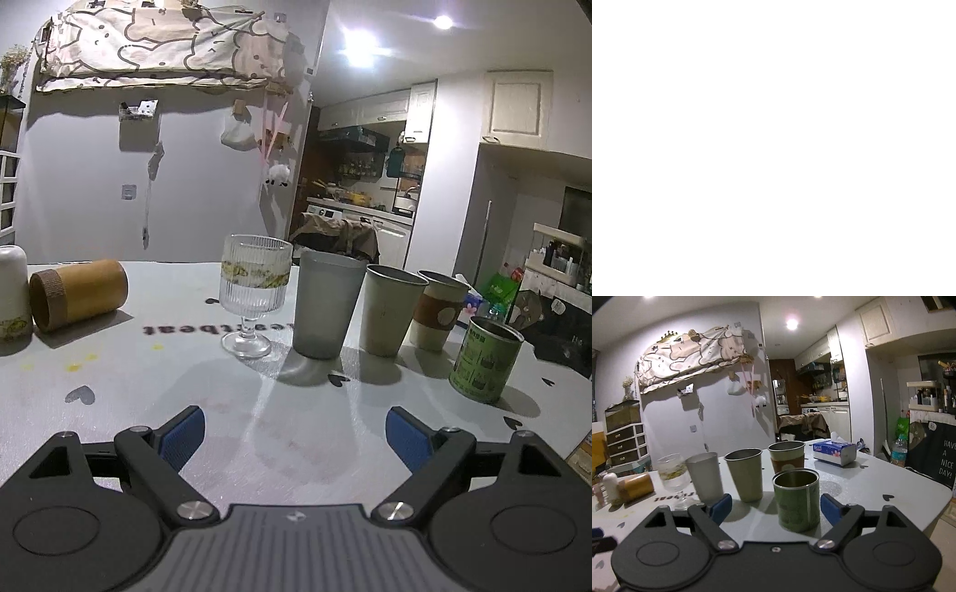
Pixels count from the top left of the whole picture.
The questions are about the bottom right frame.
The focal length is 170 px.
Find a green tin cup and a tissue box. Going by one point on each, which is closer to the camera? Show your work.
Green tin cup: pixel (798, 498), depth: about 23.0 cm
Tissue box: pixel (834, 452), depth: about 46.7 cm
Comparison: 23.0 < 46.7
Closer to the camera: green tin cup
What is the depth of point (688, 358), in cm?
104.7
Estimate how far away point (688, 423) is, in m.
1.209
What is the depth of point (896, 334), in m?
0.881
